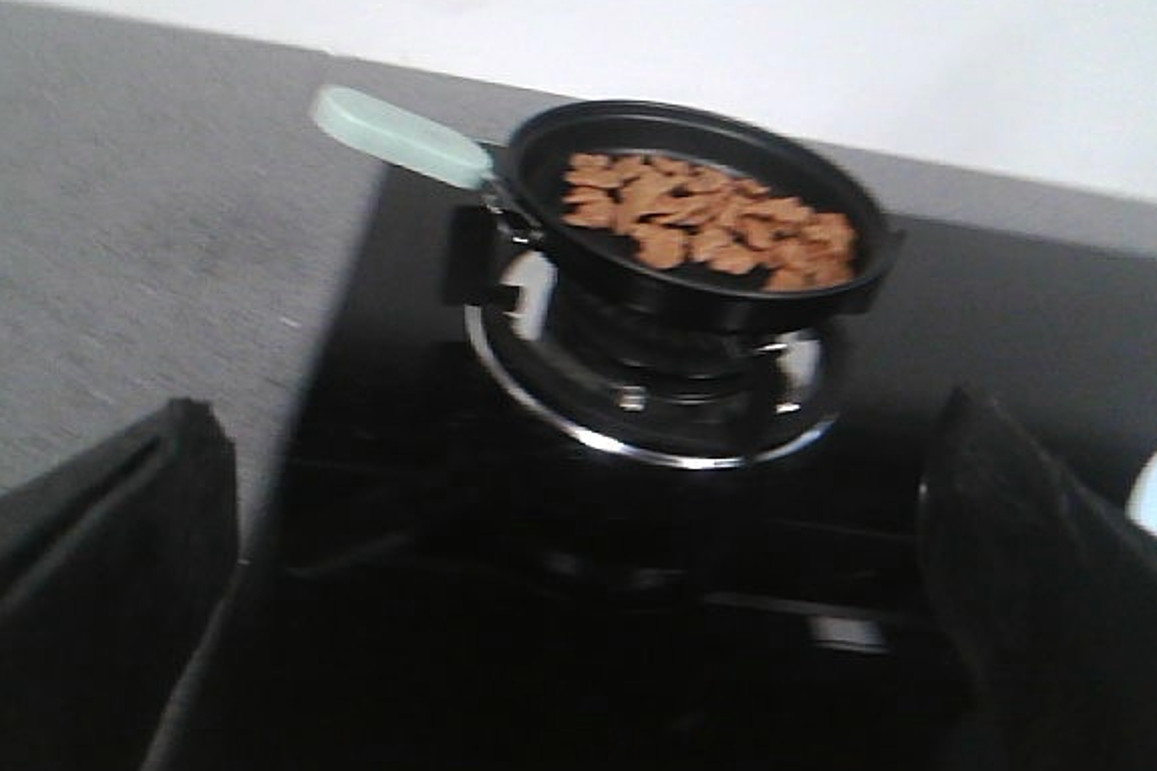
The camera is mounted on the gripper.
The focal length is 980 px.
how far away is the frying pan at pixel <520, 184> from the camera in this shot
Roughly is fine. Write numbers in words.
Answer:
thirty-nine centimetres
wondering how long the pale green handle at pixel <373, 127> is
Roughly is fine. Write numbers in words.
Answer:
six centimetres
From where this photo was taken, how far away is the pale green handle at pixel <373, 127>? Roughly is fine. Write numbers in words.
Answer:
thirty-four centimetres
Measure how far the frying pan at pixel <520, 184> and the pale green handle at pixel <373, 127> are from each other. Roughly is fine. Write numbers in words.
Answer:
seven centimetres
